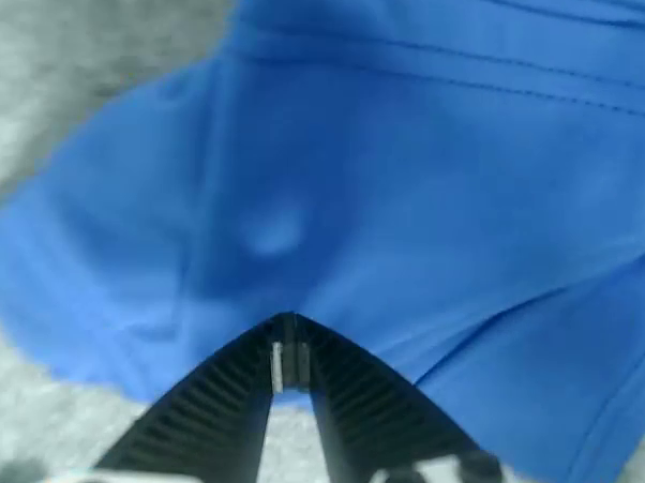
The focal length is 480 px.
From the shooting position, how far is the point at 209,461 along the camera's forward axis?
0.082 metres

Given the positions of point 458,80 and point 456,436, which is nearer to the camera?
point 456,436

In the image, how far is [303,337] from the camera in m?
0.121

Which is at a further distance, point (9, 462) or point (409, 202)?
point (9, 462)

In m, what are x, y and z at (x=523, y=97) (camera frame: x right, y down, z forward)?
(0.053, -0.038, 0.129)

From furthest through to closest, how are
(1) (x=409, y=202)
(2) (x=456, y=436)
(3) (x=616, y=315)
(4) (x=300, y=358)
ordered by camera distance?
(3) (x=616, y=315)
(1) (x=409, y=202)
(4) (x=300, y=358)
(2) (x=456, y=436)

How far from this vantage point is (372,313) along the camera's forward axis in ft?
0.494

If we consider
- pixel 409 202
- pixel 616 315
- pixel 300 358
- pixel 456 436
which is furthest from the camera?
pixel 616 315

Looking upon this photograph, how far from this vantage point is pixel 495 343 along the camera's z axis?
0.163 meters

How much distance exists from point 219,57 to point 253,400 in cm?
7.9

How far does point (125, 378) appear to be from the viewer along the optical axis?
154mm

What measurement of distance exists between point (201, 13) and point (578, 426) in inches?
7.36

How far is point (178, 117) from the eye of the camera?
122mm

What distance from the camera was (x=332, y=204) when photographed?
0.447 ft

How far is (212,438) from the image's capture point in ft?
0.285

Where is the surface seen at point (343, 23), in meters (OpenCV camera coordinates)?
(0.005, -0.052, 0.116)

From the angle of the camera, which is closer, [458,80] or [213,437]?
[213,437]

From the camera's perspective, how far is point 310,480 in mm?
183

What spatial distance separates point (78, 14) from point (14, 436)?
136mm

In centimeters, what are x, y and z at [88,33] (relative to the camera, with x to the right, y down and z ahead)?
(-5.4, -4.8, 11.2)

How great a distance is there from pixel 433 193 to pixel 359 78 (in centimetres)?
3.8

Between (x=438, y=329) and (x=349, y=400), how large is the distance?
66mm

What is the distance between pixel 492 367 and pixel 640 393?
0.194ft
